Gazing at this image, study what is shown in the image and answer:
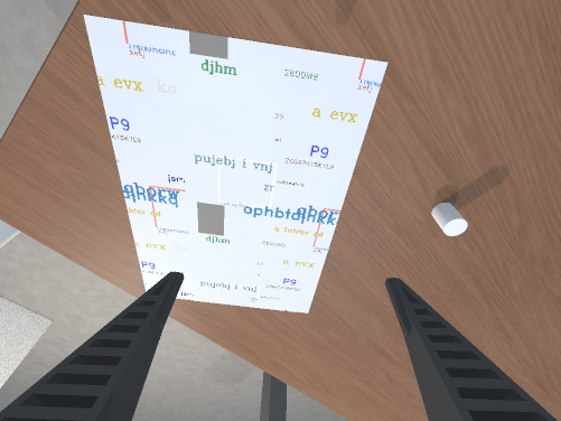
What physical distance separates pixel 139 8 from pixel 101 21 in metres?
0.029

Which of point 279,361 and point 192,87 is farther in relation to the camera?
point 279,361

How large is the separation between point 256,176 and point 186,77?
9.5 cm

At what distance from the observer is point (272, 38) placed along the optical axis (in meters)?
0.190

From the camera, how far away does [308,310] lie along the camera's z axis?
1.189 ft

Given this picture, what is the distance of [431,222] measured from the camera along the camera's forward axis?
27.4 cm

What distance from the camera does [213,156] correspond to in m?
0.242

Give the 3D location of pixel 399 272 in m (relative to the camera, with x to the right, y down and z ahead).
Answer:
(0.135, 0.071, 0.316)

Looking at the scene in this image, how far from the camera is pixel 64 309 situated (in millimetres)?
1738

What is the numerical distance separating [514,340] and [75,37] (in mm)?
589

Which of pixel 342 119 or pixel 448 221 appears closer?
pixel 342 119

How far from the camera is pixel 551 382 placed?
44.8cm

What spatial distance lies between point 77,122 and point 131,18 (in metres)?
0.097

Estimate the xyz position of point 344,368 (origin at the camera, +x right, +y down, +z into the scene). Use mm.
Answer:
(103, 255, 447)

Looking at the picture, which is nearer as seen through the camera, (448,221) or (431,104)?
(431,104)

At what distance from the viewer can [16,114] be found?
0.227 metres

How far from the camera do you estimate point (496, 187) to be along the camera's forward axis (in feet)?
0.820
